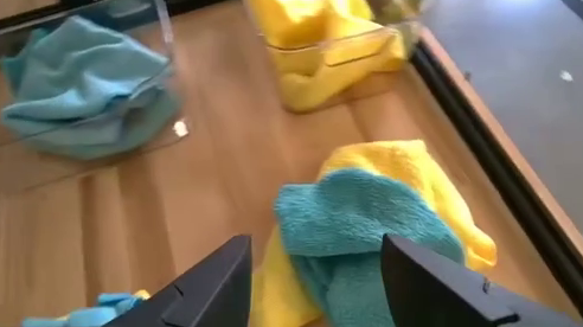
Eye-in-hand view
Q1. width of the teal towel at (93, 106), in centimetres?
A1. 19.2 cm

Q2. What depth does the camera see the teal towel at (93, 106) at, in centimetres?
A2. 37.7 cm

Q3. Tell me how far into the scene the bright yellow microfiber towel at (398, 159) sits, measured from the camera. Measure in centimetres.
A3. 37.4 cm

